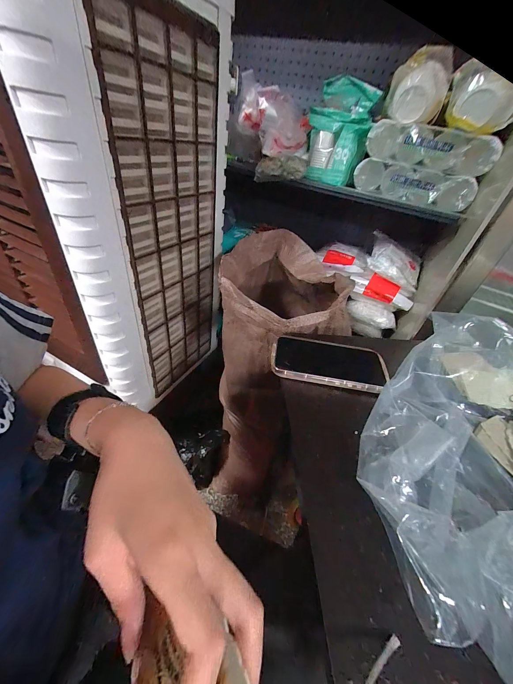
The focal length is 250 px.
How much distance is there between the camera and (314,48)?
707 mm

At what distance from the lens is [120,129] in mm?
384

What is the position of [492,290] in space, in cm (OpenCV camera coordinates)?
(62.7, -13.8, 67.6)

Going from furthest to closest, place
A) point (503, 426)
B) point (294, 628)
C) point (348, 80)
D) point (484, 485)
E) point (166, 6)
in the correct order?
point (348, 80), point (166, 6), point (503, 426), point (484, 485), point (294, 628)

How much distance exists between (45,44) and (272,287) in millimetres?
619

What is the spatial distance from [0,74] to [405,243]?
41.01 inches

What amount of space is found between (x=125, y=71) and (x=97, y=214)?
0.639 feet

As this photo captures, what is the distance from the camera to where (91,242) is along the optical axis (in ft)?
1.35

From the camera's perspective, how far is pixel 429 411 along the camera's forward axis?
28.2 cm

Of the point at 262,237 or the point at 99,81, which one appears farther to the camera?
the point at 262,237

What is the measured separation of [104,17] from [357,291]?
0.76 metres

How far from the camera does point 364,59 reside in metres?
0.70

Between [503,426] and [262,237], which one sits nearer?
[503,426]

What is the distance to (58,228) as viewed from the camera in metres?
0.39

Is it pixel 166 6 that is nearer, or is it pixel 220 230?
pixel 166 6

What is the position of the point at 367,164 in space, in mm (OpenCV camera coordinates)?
(285, -456, 652)

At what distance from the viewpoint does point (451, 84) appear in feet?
1.79

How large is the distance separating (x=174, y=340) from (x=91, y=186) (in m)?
0.41

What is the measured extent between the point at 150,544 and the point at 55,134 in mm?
463

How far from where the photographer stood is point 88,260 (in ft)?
1.40

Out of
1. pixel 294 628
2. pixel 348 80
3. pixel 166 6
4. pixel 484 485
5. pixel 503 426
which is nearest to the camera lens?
pixel 294 628

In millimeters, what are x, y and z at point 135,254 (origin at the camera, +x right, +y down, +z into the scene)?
(-228, -165, 480)

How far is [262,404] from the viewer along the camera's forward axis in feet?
1.97
